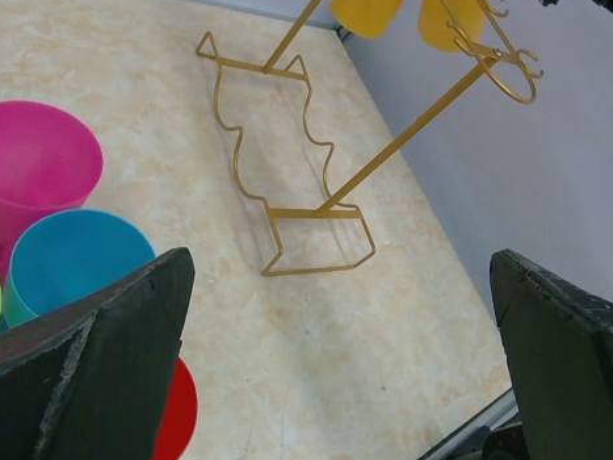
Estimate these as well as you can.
Estimate the true distance between pixel (x=553, y=20) and pixel (x=328, y=339). Give it in cm.
~57.7cm
Out of pixel (x=116, y=335) and pixel (x=1, y=120), which is closer in?
Pixel (x=116, y=335)
Could you estimate how far pixel (x=481, y=100) is from the camera in cm?
~83.3cm
Is pixel (x=343, y=256) more than 30cm from where the picture was taken?
Yes
Need depth of pixel (x=328, y=339) from the camera. Give it in cm.
~61.1cm
I want to know how far pixel (x=553, y=20) is from the camera. Give it in cm.
~73.2cm
From the camera, how far is pixel (x=355, y=13) in cm?
~56.2cm
